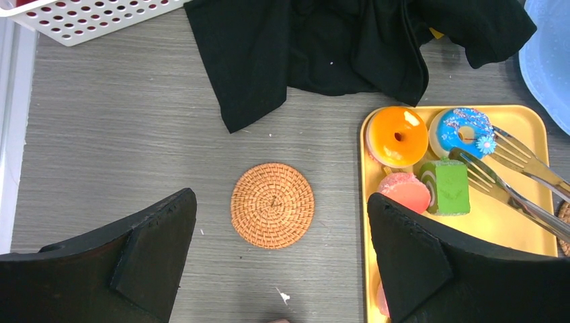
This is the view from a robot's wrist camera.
distance camera the surface at (309, 200)
(in m) Round it. Format: JSON
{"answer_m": 0.34}

Taking depth into account, what's the distance between the surface at (327, 301) and the surface at (310, 121), in m? Round it. Format: JSON
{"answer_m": 0.21}

How much distance lies between the surface at (36, 109) and the surface at (309, 200), point to point, in m? Round it. Format: JSON
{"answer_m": 0.34}

